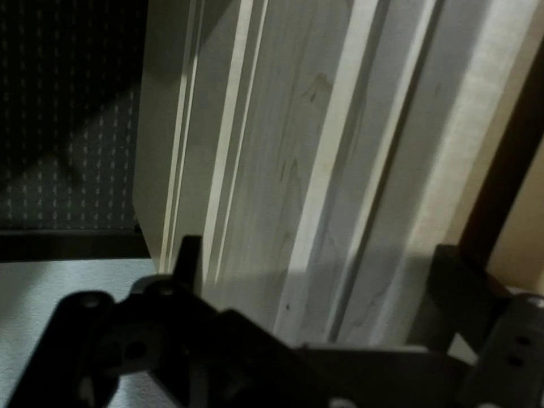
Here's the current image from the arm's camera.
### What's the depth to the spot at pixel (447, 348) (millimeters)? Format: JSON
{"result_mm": 171}

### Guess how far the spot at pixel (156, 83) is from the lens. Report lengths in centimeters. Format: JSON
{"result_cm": 57.1}

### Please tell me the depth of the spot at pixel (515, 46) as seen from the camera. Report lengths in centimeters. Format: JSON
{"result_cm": 13.7}

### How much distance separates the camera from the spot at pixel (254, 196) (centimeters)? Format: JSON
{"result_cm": 27.8}

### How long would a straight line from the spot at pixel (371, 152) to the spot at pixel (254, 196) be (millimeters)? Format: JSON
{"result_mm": 116}

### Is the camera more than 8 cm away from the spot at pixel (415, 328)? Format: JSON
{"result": true}

